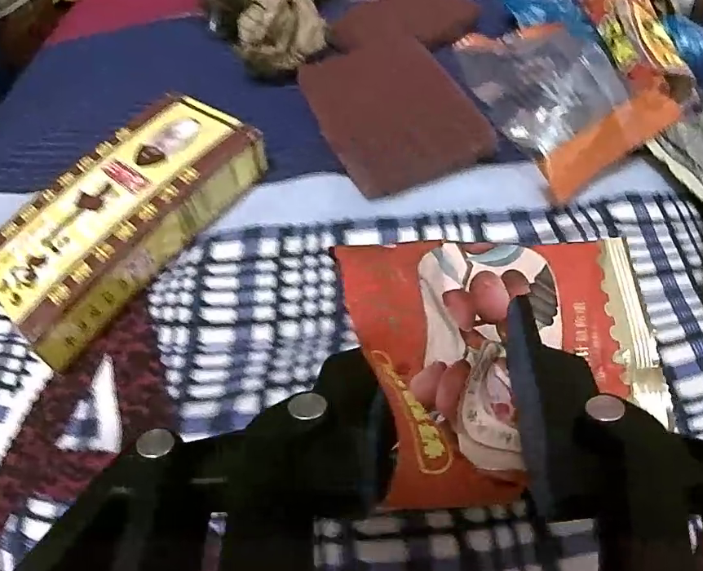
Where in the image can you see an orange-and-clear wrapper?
(569, 104)

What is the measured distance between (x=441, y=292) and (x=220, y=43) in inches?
9.50

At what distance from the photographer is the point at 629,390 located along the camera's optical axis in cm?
12.1

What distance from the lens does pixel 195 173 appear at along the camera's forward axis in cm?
18.2

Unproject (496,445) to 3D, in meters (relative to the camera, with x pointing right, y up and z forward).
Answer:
(0.031, -0.037, 0.106)

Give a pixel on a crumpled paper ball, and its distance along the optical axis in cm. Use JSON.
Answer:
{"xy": [280, 30], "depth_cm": 22.9}

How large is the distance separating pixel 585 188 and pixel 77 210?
0.669 feet

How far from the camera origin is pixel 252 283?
177 millimetres

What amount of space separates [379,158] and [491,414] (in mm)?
119

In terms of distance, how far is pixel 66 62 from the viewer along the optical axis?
0.959 ft

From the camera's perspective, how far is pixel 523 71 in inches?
8.00

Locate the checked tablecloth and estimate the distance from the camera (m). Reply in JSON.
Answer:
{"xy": [47, 365], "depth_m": 0.152}

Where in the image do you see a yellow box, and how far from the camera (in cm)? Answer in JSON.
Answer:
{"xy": [121, 218], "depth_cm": 17.0}

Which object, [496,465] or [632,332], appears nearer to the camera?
[496,465]

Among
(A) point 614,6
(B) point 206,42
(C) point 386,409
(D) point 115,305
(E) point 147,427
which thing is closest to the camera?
(C) point 386,409

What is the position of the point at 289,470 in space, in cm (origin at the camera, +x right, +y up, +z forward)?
(-1.0, -2.8, 7.2)

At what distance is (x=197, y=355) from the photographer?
16.2cm

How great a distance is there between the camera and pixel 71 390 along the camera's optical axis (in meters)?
0.155

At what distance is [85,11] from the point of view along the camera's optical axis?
33.4 cm

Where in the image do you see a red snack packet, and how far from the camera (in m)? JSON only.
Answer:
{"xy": [455, 291], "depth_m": 0.126}

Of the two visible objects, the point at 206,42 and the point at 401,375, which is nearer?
the point at 401,375

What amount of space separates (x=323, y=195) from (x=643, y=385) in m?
0.136
